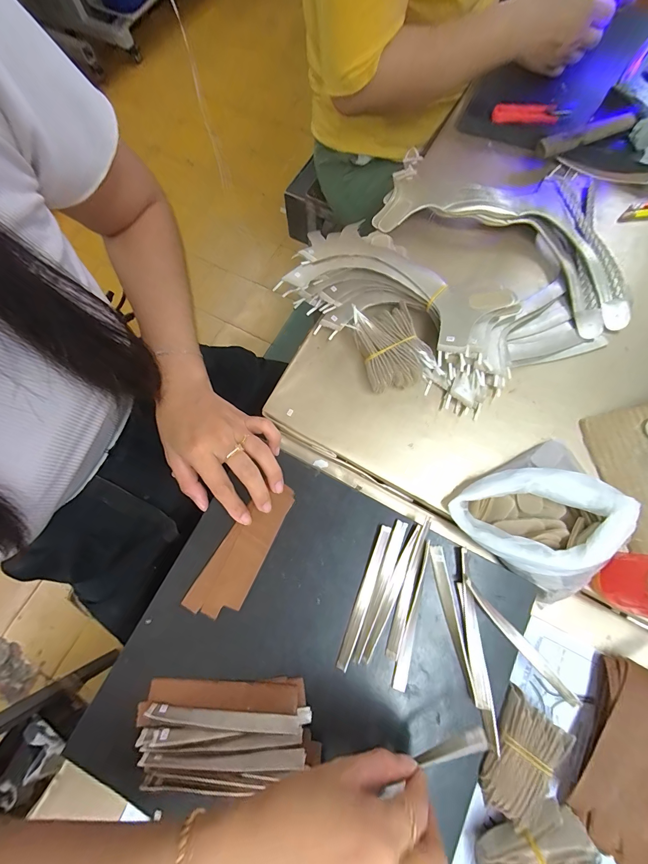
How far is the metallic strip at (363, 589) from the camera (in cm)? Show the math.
Opposite edges: (387, 526), (339, 670)
Real size ≈ 13.5 cm
Apparent size = √((387 - 339)² + (670 - 526)²) = 152 px
Focal length ≈ 340 px
Depth = focal length × real size / apparent size = 340 × 13.5 / 152 = 30.2 cm
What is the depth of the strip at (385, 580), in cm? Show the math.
Opposite edges: (402, 522), (357, 662)
Real size ≈ 13.0 cm
Apparent size = √((402 - 357)² + (662 - 522)²) = 147 px
Depth = focal length × real size / apparent size = 340 × 13.0 / 147 = 30.1 cm
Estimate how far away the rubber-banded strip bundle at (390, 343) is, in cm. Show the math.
Opposite edges: (380, 307), (407, 387)
Real size ≈ 9.3 cm
Apparent size = √((407 - 380)² + (387 - 307)²) = 84 px
Depth = focal length × real size / apparent size = 340 × 9.3 / 84 = 37.6 cm
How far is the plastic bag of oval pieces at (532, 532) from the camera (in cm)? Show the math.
Opposite edges: (469, 483), (587, 586)
Real size ≈ 14.2 cm
Apparent size = √((587 - 469)² + (586 - 483)²) = 157 px
Depth = focal length × real size / apparent size = 340 × 14.2 / 157 = 30.8 cm
